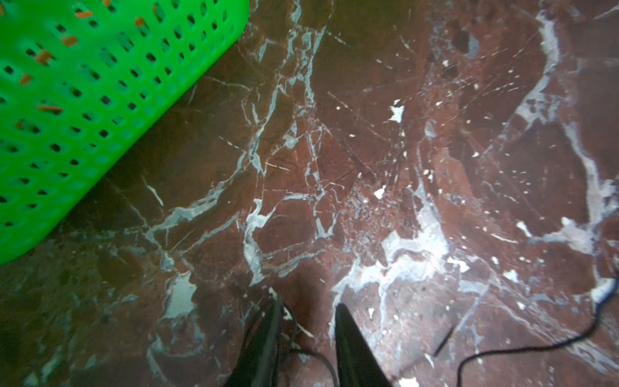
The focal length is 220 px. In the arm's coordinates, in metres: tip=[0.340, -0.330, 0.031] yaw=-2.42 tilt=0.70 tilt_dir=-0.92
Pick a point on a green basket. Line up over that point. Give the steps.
Green basket: at (100, 63)
Where the gripper would land: (304, 305)
Gap right in the image ≈ -0.070 m
Gap up in the image ≈ 0.083 m
Image right, in the arm's axes = (cos(yaw), sin(yaw)) = (cos(-2.42), sin(-2.42)) = (-0.751, -0.661)
Image up, in the arm's axes = (-sin(yaw), cos(yaw)) = (0.661, -0.751)
Move = gap right · image right + gap up · image up = -0.070 · (-0.751, -0.661) + 0.083 · (0.661, -0.751) = (0.107, -0.016) m
Target = tip + move = (0.340, -0.330) + (0.107, -0.016) = (0.447, -0.346) m
Length of the move = √(0.107² + (-0.016)²) = 0.108 m
Lined up before moving (within 0.02 m)? 0.108 ≥ 0.02, so no
